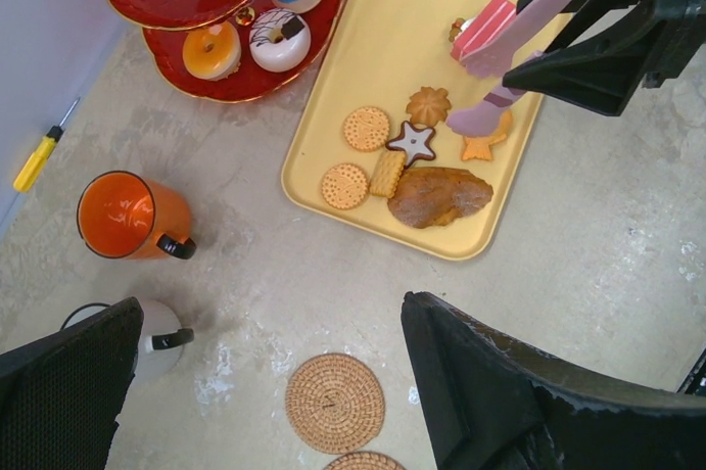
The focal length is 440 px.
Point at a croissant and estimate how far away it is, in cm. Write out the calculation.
Location: (439, 194)
Edges: (391, 197), (491, 197)
Size in pixels = 491 - 391 = 100 px
True size ≈ 9.6 cm
Depth = focal length * true size / size in pixels = 440 * 9.6 / 100 = 42.2 cm
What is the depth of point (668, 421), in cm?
4.6
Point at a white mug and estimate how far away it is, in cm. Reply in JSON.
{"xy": [153, 337], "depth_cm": 40.6}
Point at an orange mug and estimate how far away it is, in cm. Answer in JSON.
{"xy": [130, 215], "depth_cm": 48.6}
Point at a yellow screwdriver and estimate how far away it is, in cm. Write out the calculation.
Location: (44, 155)
Edges: (18, 191), (74, 100)
Size in pixels = sqrt((74 - 18)^2 + (191 - 100)^2) = 107 px
True size ≈ 13.8 cm
Depth = focal length * true size / size in pixels = 440 * 13.8 / 107 = 56.7 cm
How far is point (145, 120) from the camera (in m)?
0.530
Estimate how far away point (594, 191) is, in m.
0.413
